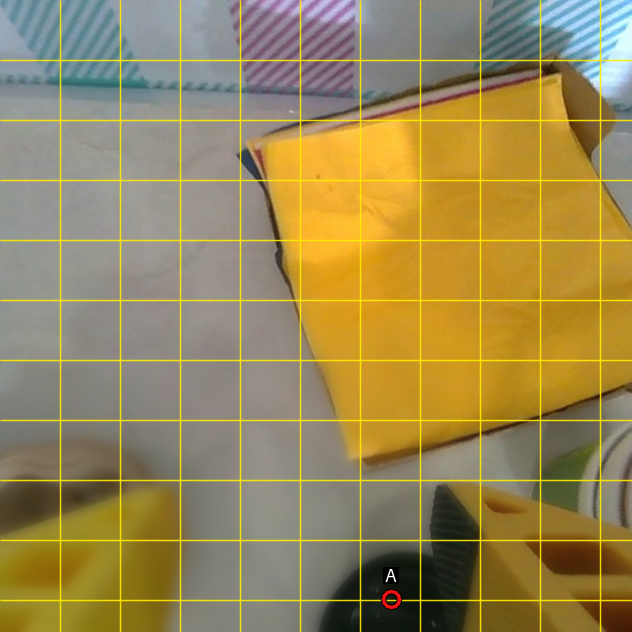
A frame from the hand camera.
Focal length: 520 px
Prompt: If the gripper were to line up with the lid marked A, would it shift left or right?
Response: right

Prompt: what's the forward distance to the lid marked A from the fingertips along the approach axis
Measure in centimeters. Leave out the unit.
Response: 10.0

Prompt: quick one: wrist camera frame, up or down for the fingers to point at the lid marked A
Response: down

